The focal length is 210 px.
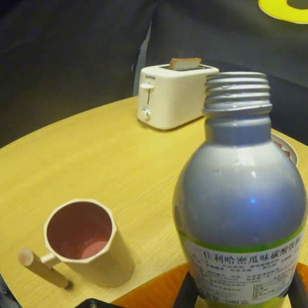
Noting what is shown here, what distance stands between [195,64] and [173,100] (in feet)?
0.583

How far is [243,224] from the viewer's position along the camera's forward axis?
0.213 ft

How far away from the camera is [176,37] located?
909 millimetres

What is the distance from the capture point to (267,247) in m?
0.064

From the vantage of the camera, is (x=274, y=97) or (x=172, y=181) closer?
(x=172, y=181)

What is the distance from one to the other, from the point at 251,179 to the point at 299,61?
72.7 cm

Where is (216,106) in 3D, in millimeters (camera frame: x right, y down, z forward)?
(22, -21, 78)

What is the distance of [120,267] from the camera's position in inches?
8.72

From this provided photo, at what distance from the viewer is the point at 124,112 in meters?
0.758

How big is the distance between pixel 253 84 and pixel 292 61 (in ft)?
2.317

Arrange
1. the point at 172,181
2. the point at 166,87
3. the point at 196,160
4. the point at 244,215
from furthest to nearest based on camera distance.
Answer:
the point at 166,87, the point at 172,181, the point at 196,160, the point at 244,215

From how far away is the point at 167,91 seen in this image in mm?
507

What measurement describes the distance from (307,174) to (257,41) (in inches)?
23.22

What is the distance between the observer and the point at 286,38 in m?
0.535

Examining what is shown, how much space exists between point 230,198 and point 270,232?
21 millimetres

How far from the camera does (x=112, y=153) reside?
53.7 cm

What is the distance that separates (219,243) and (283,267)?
38 millimetres

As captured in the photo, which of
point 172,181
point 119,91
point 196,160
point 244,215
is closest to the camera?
point 244,215

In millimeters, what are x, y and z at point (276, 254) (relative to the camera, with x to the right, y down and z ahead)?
(46, 47, 66)

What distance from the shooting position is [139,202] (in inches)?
15.05

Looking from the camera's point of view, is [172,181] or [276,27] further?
[276,27]

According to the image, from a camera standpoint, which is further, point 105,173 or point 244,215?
point 105,173

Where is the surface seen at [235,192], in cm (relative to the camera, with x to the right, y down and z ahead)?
(2.8, 1.5, 6.8)
